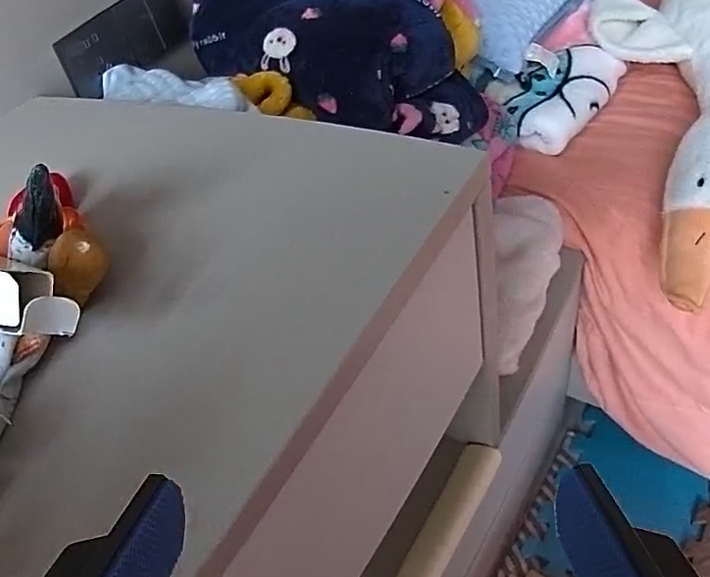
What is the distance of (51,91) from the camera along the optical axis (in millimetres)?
570

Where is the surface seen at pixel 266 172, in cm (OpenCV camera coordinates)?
(-5.2, -6.8, 34.5)

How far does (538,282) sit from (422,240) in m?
0.382

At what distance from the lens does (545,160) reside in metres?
0.713

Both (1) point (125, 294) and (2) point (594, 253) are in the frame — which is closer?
(1) point (125, 294)

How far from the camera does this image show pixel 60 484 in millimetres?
227

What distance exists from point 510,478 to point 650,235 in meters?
0.333

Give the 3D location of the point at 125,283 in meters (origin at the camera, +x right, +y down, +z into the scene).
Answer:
(-0.122, -0.004, 0.304)

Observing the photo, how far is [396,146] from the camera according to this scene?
336mm

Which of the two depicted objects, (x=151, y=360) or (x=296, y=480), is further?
(x=151, y=360)

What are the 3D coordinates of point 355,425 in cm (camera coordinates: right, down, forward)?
(0.0, 6.1, 26.6)

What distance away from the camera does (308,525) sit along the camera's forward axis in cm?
25.4

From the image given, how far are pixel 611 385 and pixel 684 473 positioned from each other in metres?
0.280

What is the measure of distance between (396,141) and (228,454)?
0.201m

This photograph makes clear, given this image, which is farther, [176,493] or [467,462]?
[467,462]

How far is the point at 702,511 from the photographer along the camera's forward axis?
2.669 ft

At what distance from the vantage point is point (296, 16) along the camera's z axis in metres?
0.553

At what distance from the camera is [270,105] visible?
531mm

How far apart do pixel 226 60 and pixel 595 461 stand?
2.718ft

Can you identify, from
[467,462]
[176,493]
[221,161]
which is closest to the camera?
[176,493]

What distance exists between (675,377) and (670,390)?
31 mm

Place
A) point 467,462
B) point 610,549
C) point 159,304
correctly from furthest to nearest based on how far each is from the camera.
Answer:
point 467,462
point 159,304
point 610,549

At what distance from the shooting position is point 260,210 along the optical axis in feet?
1.052
